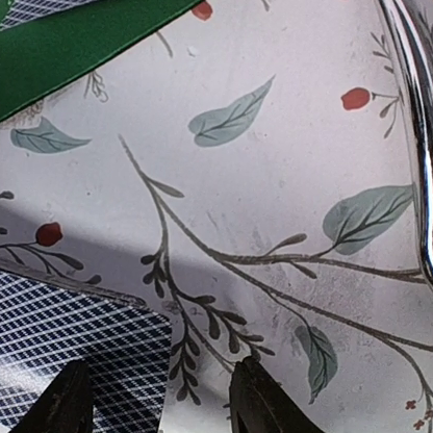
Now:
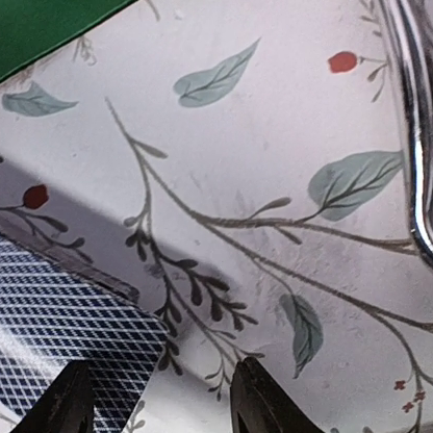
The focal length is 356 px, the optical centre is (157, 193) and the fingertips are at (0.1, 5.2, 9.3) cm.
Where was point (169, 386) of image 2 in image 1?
[188, 416]
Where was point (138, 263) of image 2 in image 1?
[156, 300]
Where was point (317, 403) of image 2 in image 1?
[332, 425]
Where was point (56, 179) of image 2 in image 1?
[70, 217]
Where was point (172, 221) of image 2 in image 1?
[189, 258]
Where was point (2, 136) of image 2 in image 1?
[12, 172]
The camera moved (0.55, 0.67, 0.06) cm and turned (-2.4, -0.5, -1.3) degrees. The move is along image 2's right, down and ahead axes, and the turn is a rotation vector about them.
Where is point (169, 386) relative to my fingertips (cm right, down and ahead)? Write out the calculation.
Same point in image 1: (188, 416)
Lens distortion: too large to triangulate
Depth by eye ≈ 10.3 cm
Right of the camera ≈ 0.4 cm
Down from the camera ≈ 6.2 cm
Offset = (right, down, depth) - fingertips = (0.4, 6.2, 10.3) - (0.1, 5.2, 9.3) = (0.3, 1.0, 1.0) cm
Would closing now pinch that exact spot? maybe
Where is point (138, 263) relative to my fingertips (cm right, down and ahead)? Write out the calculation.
Same point in image 1: (156, 300)
Lens distortion: too large to triangulate
Depth by eye ≈ 10.2 cm
Right of the camera = (x - centre x) · depth / focal length = (138 - 157) · 10.2 / 356 = -0.5 cm
Down from the camera = (y - centre y) · depth / focal length = (263 - 193) · 10.2 / 356 = 2.0 cm
Offset = (right, down, depth) - fingertips = (-0.5, 2.0, 10.2) - (0.1, 5.2, 9.3) = (-0.6, -3.2, 0.9) cm
Would closing now pinch that exact spot? no
